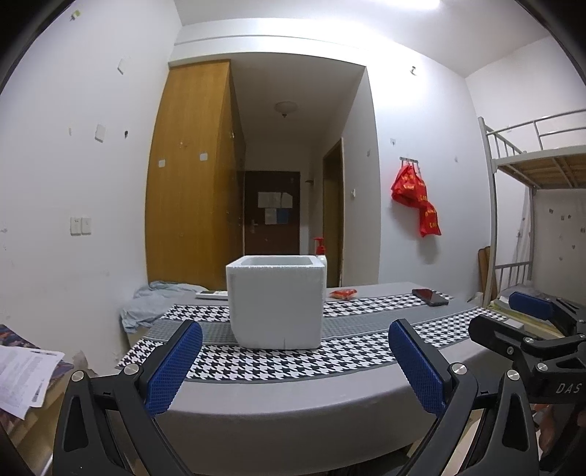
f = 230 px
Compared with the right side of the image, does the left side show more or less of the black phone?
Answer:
less
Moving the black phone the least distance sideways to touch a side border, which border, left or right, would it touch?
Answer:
right
